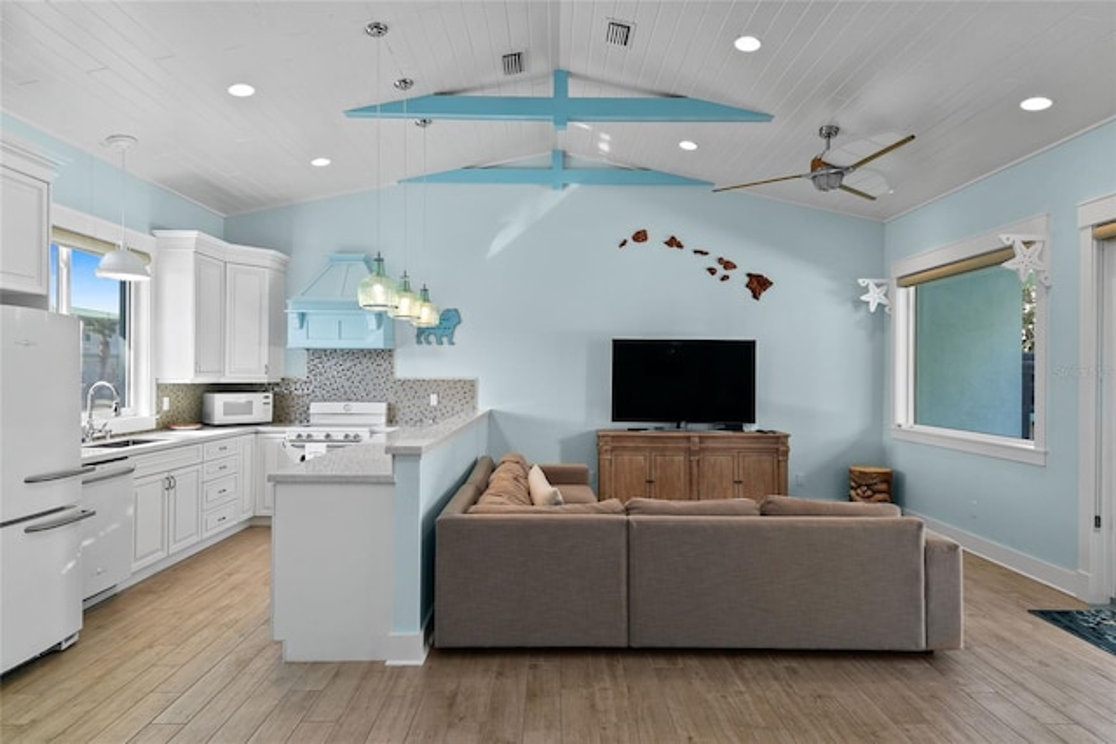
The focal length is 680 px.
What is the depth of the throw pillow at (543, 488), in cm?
382.8
